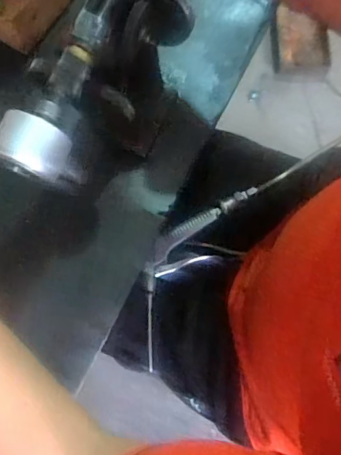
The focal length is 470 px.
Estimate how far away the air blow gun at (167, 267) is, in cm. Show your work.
Edge pixels: (259, 187), (147, 370)
Physical size ≈ 26.0 cm
Apparent size = √((259 - 147)² + (370 - 187)²) = 215 px
Depth = focal length · physical size / apparent size = 470 · 26.0 / 215 = 56.8 cm
